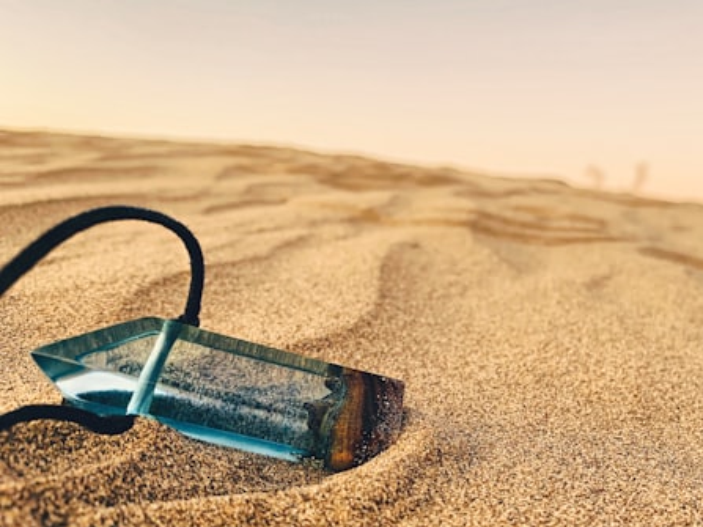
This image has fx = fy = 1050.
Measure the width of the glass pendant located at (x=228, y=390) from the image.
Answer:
about 12 millimetres
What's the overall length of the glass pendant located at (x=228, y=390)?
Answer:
about 42 millimetres
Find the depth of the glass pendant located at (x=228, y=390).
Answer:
about 117 millimetres
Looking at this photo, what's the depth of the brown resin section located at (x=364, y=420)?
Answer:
about 123 millimetres
